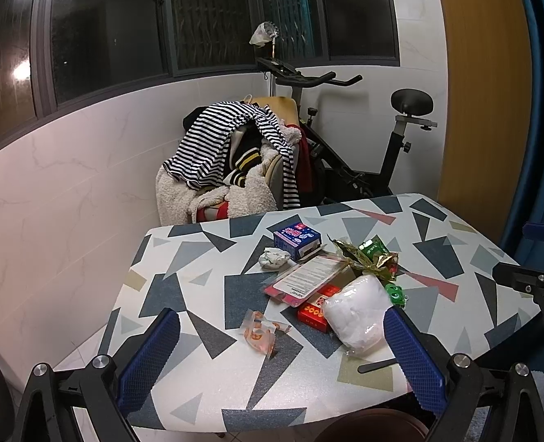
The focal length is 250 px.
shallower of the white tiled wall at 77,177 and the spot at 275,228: spot at 275,228
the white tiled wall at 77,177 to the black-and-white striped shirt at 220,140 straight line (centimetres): 64.3
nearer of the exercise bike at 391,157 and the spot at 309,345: spot at 309,345
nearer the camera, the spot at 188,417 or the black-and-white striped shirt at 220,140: spot at 188,417
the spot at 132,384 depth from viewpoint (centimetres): 6.3
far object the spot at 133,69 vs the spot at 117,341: spot at 133,69
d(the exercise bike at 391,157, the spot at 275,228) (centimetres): 76.2
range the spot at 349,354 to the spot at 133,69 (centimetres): 151.6
